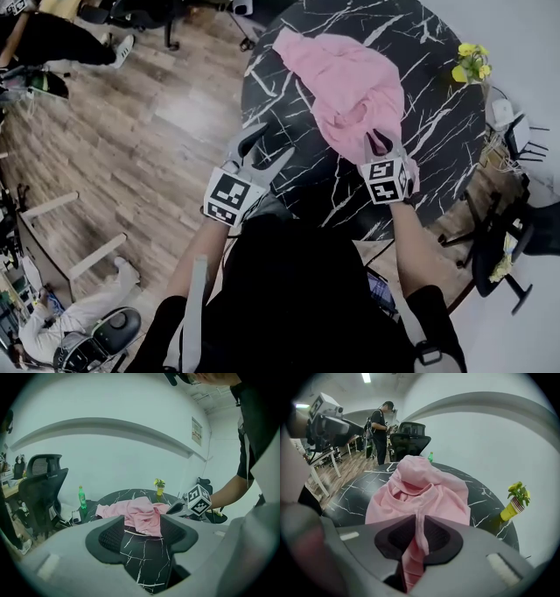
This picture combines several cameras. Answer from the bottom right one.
Prompt: I need to know if point 381,461 is closer than 110cm to the camera.
1) Yes
2) No
Response: 2

Prompt: I need to know if point 451,430 is closer than 30cm to the camera.
1) No
2) Yes
Response: 1

Prompt: I need to know if point 451,499 is closer than 30cm to the camera.
1) No
2) Yes
Response: 2

Prompt: I need to know if point 395,488 is closer than 9cm to the camera.
1) Yes
2) No
Response: 2

Prompt: I need to know if point 458,460 is closer than 200cm to the camera.
1) No
2) Yes
Response: 2

Prompt: I need to know if point 434,441 is closer than 50cm to the camera.
1) No
2) Yes
Response: 1

